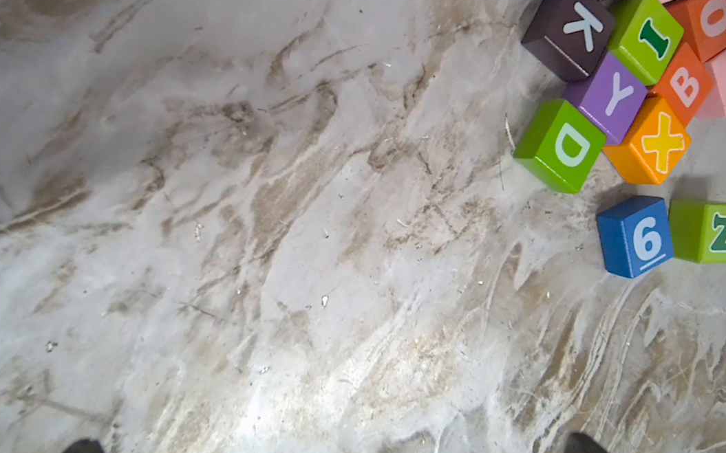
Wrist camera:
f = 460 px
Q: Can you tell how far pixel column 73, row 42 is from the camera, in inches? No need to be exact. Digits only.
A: 6
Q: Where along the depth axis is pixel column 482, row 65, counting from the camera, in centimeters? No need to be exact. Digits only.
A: 21
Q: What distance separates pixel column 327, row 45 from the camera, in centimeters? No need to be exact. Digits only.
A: 18
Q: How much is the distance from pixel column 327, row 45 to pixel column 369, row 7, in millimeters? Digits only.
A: 23
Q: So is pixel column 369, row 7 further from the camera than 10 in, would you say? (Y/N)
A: N
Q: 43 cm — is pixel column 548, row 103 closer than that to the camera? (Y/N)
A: Y
